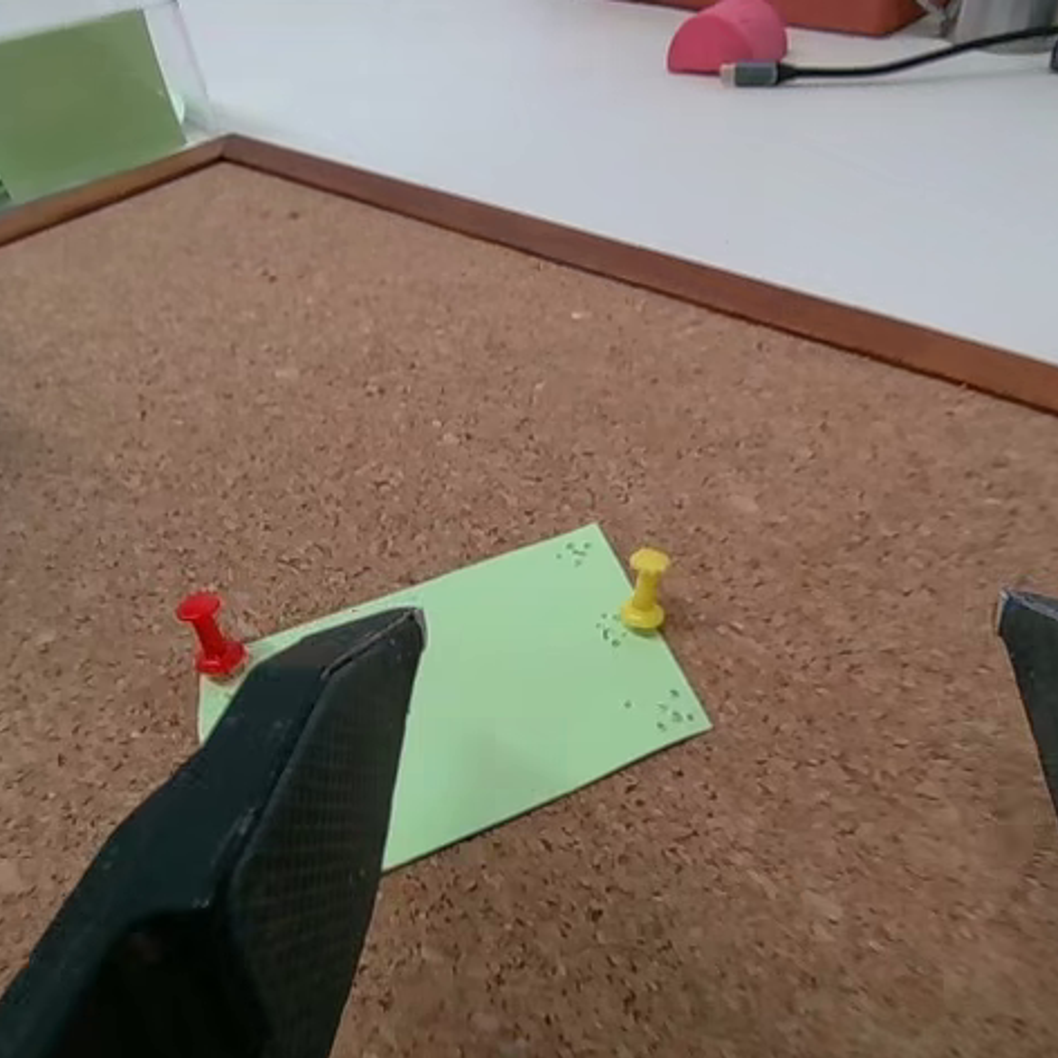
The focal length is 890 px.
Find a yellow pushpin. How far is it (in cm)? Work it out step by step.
Position in the image: (646, 588)
Opposite edges: (642, 633), (648, 548)
Size in the image = sqrt((648 - 642)^2 + (633 - 548)^2) = 85 px
Real size ≈ 1.5 cm
Depth = focal length * real size / size in the image = 890 * 1.5 / 85 = 15.7 cm
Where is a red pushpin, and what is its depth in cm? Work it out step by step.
Position in the image: (211, 633)
Opposite edges: (196, 592), (228, 678)
Size in the image = sqrt((228 - 196)^2 + (678 - 592)^2) = 92 px
Real size ≈ 1.5 cm
Depth = focal length * real size / size in the image = 890 * 1.5 / 92 = 14.5 cm
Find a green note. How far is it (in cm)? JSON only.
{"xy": [469, 695], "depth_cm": 14.3}
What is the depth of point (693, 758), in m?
0.133
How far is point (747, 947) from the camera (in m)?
0.113
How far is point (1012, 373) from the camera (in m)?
0.202
